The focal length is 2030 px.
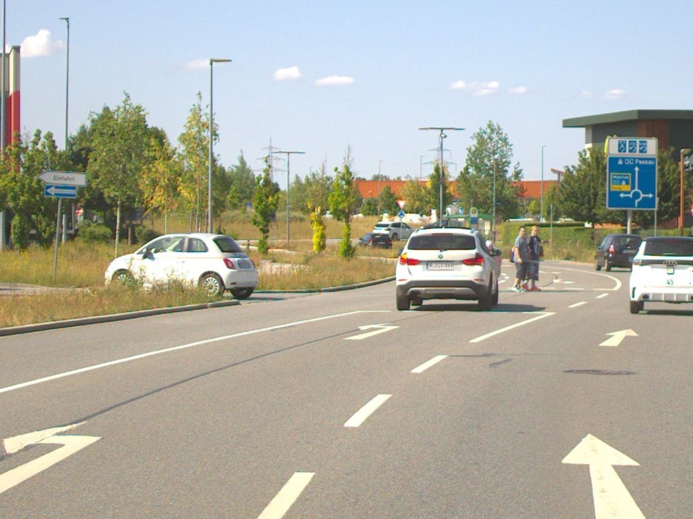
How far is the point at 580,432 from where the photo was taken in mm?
15040

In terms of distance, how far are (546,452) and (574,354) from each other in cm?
1084

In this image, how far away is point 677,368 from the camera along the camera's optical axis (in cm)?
2230

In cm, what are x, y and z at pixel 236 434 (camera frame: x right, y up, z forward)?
(-78, -124, 1453)

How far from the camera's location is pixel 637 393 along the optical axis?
61.2ft

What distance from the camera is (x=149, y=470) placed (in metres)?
12.4

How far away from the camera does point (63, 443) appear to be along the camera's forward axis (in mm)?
13911

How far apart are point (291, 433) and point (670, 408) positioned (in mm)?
4214

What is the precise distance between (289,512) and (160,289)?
2831cm

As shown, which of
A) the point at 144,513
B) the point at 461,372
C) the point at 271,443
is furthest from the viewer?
the point at 461,372

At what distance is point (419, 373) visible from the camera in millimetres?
20660

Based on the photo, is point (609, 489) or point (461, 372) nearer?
point (609, 489)

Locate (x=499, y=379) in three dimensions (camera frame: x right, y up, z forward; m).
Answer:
(1.53, -1.19, 20.23)

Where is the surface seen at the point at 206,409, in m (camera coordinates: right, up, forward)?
(-1.13, -1.21, 16.44)

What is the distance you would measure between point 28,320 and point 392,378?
12.6 metres

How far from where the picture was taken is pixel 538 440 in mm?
14579

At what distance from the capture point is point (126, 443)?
45.6ft

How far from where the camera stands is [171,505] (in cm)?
1084

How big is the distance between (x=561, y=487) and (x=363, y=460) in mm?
1674

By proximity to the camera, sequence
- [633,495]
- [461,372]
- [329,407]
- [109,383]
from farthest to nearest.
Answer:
1. [461,372]
2. [109,383]
3. [329,407]
4. [633,495]

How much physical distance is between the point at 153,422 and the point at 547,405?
12.6ft

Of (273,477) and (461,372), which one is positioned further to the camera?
(461,372)
